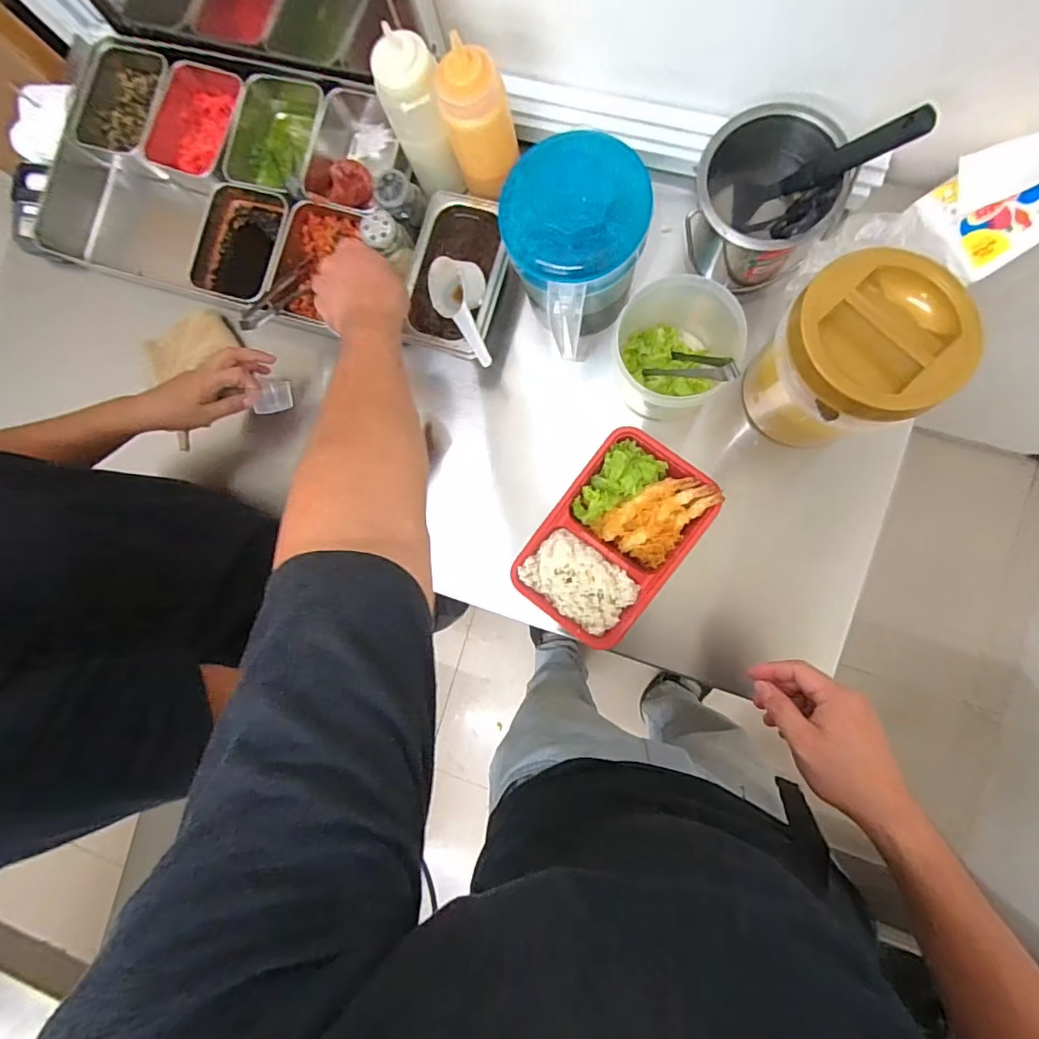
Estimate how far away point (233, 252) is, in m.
0.622
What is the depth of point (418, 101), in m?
0.525
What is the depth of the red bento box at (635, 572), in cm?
58.1
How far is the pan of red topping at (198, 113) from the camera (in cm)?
66.0
